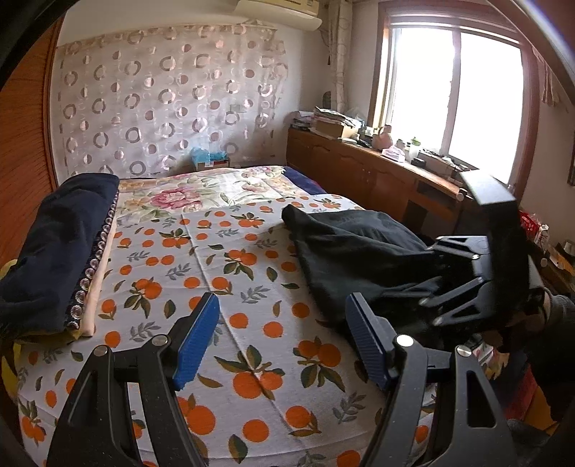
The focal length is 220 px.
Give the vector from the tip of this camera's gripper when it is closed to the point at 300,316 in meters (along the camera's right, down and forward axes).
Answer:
(0.021, 0.046, 0.104)

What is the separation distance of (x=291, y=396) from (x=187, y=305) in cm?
14.6

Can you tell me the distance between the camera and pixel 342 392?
0.164 meters

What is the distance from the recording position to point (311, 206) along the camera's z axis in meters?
0.467

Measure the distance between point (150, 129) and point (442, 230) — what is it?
2402mm

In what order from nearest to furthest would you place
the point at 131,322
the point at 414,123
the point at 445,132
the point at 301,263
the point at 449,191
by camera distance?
1. the point at 131,322
2. the point at 301,263
3. the point at 449,191
4. the point at 445,132
5. the point at 414,123

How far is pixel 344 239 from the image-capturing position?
0.292 meters

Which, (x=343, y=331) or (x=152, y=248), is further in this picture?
(x=152, y=248)

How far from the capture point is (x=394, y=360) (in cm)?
6.6

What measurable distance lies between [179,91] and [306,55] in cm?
131.7

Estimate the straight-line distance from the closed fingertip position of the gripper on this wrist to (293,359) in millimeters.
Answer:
97

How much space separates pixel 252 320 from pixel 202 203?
0.859 metres

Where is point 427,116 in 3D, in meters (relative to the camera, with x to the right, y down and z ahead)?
(1.193, -1.039, 1.326)

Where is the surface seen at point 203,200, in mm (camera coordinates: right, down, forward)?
(-371, -198, 995)

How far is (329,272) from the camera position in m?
0.275

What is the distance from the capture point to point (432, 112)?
126.7 cm

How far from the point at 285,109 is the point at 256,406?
2.362 meters

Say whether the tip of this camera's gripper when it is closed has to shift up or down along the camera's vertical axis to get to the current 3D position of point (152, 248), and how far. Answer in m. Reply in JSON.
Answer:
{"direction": "up", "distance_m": 0.026}

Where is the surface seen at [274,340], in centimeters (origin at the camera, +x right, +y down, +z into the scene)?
(-0.7, 9.6, 20.7)

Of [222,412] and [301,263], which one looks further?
[301,263]

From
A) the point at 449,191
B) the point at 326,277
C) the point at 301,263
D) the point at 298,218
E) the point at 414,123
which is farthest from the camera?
the point at 414,123

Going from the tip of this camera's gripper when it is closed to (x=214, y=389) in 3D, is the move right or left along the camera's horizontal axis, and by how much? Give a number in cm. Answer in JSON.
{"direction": "left", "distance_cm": 5.8}

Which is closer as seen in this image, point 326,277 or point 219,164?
point 326,277

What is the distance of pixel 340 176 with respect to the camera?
5.695ft

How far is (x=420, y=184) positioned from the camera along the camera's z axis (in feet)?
3.935

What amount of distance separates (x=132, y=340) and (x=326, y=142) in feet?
6.316

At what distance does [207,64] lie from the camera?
54.02 inches
